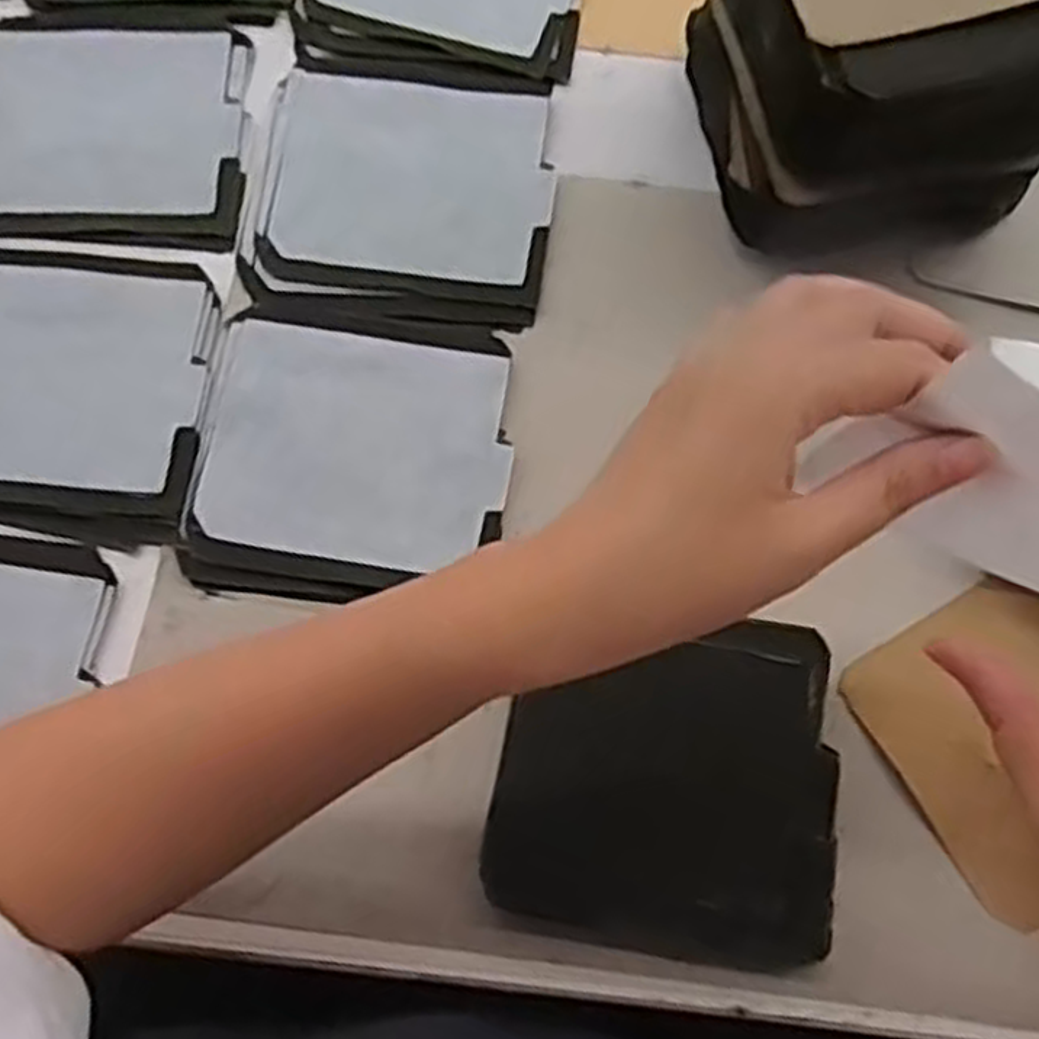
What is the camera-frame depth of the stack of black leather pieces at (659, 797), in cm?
42.2
